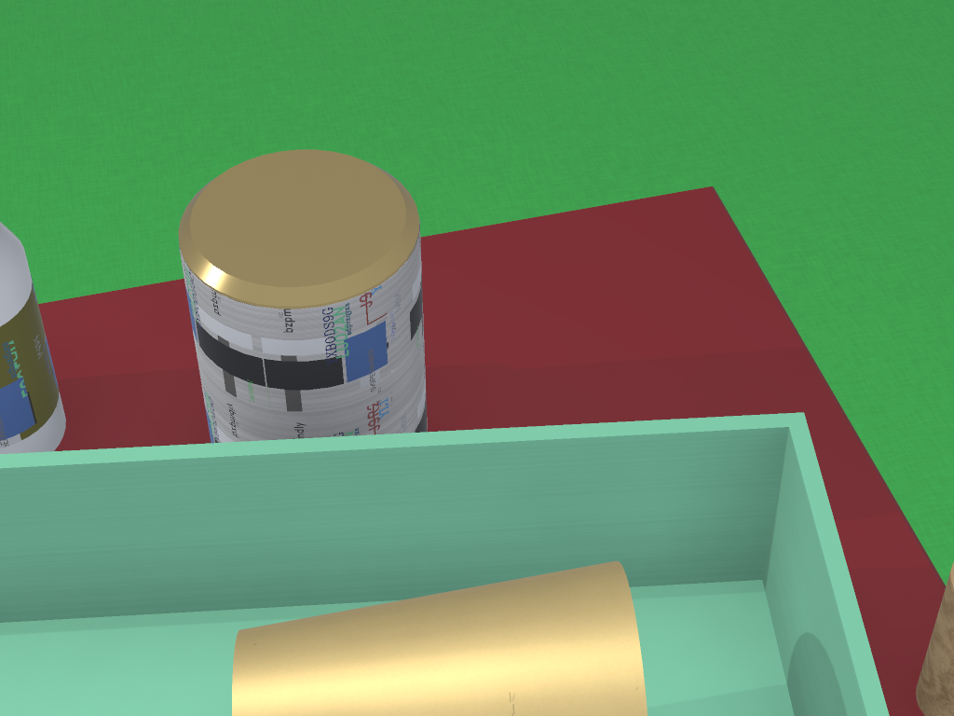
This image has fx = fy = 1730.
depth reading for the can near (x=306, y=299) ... 507 mm
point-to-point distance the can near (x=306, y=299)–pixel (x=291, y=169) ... 59 mm
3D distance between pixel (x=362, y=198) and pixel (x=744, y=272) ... 199 mm
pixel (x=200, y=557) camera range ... 538 mm
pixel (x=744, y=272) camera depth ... 677 mm
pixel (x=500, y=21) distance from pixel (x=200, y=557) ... 2002 mm
